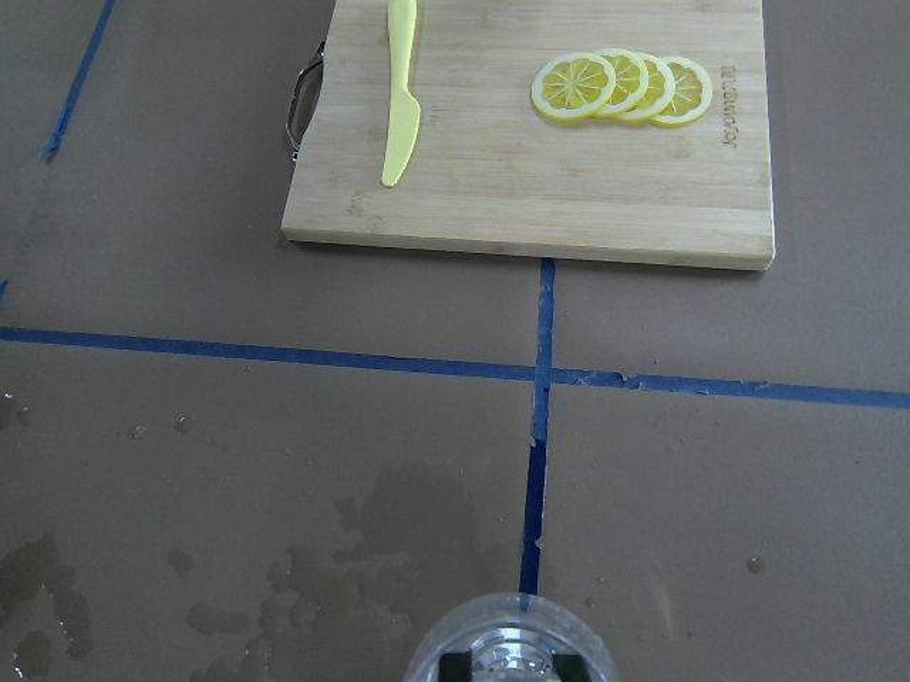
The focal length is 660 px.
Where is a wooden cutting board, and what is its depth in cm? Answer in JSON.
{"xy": [501, 178], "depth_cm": 45.8}
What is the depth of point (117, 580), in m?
0.401
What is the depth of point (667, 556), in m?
0.376
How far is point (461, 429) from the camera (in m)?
0.414
